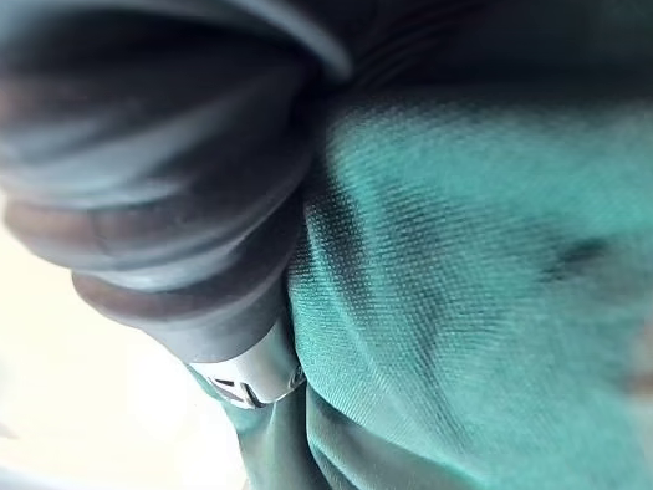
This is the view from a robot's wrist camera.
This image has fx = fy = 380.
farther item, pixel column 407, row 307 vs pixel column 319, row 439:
pixel column 319, row 439
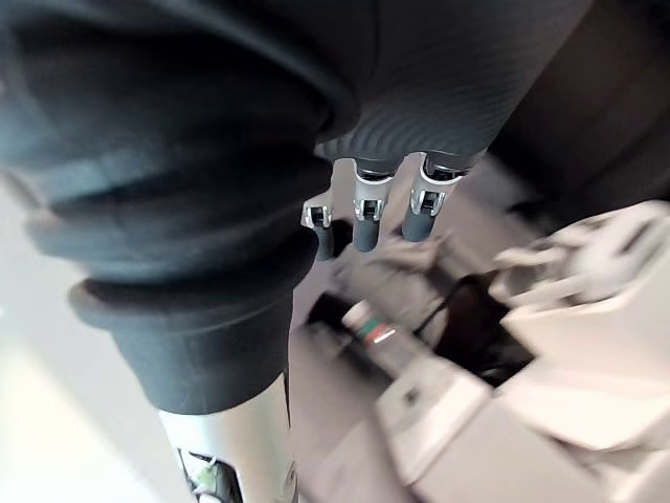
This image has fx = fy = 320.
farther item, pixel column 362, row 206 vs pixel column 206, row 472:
pixel column 362, row 206
